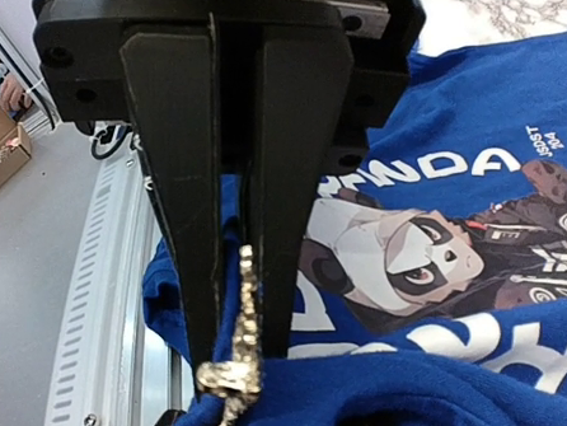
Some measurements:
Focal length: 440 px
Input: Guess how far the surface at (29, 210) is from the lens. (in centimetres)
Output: 48.9 cm
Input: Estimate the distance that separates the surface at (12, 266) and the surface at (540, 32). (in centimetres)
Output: 57.0 cm
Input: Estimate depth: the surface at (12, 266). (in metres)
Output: 0.413 m
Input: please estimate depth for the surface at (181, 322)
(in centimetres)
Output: 23.8 cm
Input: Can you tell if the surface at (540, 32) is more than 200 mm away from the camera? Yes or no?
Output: yes
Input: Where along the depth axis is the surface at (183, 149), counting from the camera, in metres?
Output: 0.081 m
